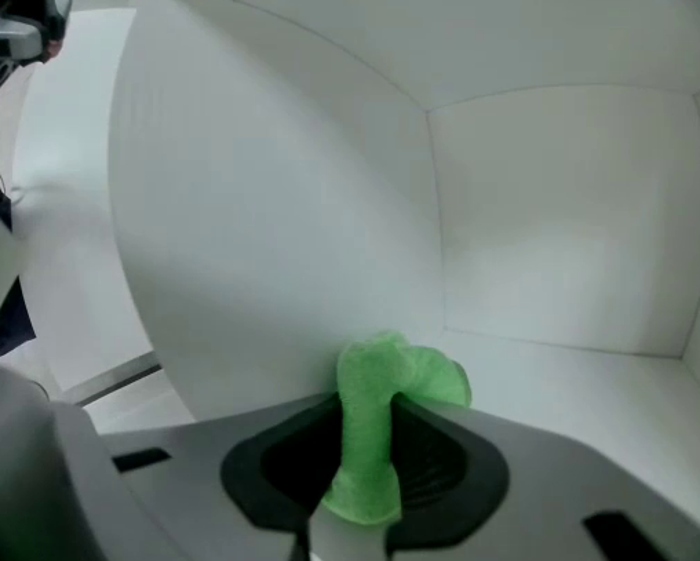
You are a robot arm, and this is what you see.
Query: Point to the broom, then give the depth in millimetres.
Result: Broom not visible
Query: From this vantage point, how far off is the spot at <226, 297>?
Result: 73 millimetres
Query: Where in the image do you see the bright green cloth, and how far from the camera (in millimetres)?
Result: <381, 403>, 93 millimetres
